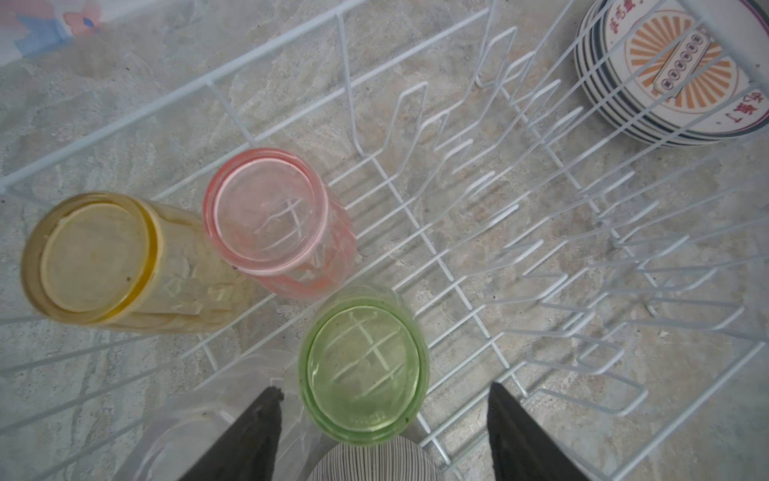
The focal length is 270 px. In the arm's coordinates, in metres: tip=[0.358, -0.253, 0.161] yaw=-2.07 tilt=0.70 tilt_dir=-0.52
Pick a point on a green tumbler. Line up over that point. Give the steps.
Green tumbler: at (361, 366)
Spot straight below the gripper: (375, 380)
Gap right in the picture: about -0.006 m
Gap up in the picture: about 0.006 m
Picture right, in the arm's axes = (cos(yaw), sin(yaw)) = (cos(-2.07), sin(-2.07)) = (-0.479, -0.878)
Picture up, in the arm's axes = (-sin(yaw), cos(yaw)) = (0.878, -0.479)
Move = gap right * picture right + gap up * picture up = -0.006 * (-0.479, -0.878) + 0.006 * (0.878, -0.479) = (0.008, 0.002) m
New position = tip + move = (0.358, -0.253) + (0.008, 0.002) = (0.366, -0.251) m
Length of the move = sqrt(0.008^2 + 0.002^2) = 0.008 m
Lined up already (within 0.02 m)? 0.008 < 0.02, so yes
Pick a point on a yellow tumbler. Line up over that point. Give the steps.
Yellow tumbler: at (95, 258)
Spot straight below the gripper: (375, 380)
Gap right in the picture: about -0.138 m
Gap up in the picture: about 0.055 m
Picture right, in the arm's axes = (cos(yaw), sin(yaw)) = (cos(-2.07), sin(-2.07)) = (-0.479, -0.878)
Picture up, in the arm's axes = (-sin(yaw), cos(yaw)) = (0.878, -0.479)
Move = gap right * picture right + gap up * picture up = -0.138 * (-0.479, -0.878) + 0.055 * (0.878, -0.479) = (0.114, 0.095) m
New position = tip + move = (0.358, -0.253) + (0.114, 0.095) = (0.472, -0.158) m
Length of the move = sqrt(0.114^2 + 0.095^2) = 0.148 m
Lined up already (within 0.02 m)? 0.148 >= 0.02, so no
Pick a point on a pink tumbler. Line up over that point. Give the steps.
Pink tumbler: at (266, 213)
Spot straight below the gripper: (375, 380)
Gap right in the picture: about -0.056 m
Gap up in the picture: about 0.076 m
Picture right, in the arm's axes = (cos(yaw), sin(yaw)) = (cos(-2.07), sin(-2.07)) = (-0.479, -0.878)
Picture up, in the arm's axes = (-sin(yaw), cos(yaw)) = (0.878, -0.479)
Move = gap right * picture right + gap up * picture up = -0.056 * (-0.479, -0.878) + 0.076 * (0.878, -0.479) = (0.094, 0.013) m
New position = tip + move = (0.358, -0.253) + (0.094, 0.013) = (0.452, -0.240) m
Length of the move = sqrt(0.094^2 + 0.013^2) = 0.095 m
Lined up already (within 0.02 m)? 0.095 >= 0.02, so no
